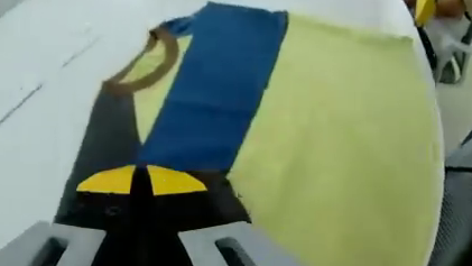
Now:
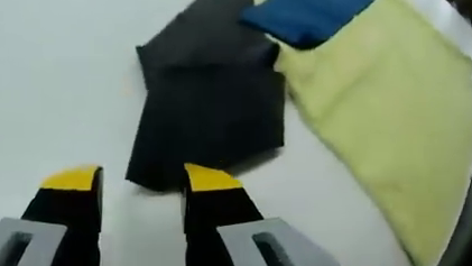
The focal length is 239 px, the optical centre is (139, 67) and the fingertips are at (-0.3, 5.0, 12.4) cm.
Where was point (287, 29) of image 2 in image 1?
[191, 161]
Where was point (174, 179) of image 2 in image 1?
out of view
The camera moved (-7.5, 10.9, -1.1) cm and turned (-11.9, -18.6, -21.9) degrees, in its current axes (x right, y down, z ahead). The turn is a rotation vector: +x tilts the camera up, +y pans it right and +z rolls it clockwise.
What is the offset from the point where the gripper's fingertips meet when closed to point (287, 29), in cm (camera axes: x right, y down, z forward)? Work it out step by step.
Same point in image 1: (191, 161)
Lens distortion: too large to triangulate
Depth ≈ 20.2 cm
Right of the camera ≈ 14.7 cm
Down from the camera ≈ -3.8 cm
Offset = (right, down, depth) - fingertips = (14.7, -3.8, 20.2) - (-0.3, 5.0, 12.4) = (15.0, -8.8, 7.8) cm
Between the fingers? no
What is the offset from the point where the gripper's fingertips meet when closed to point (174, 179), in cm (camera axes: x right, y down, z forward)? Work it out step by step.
Same point in image 1: out of view, so can't triangulate
Depth ≈ 13.4 cm
Right of the camera ≈ 2.1 cm
Down from the camera ≈ 6.8 cm
Offset = (right, down, depth) - fingertips = (2.1, 6.8, 13.4) - (-0.3, 5.0, 12.4) = (2.4, 1.8, 1.0) cm
Between the fingers? maybe
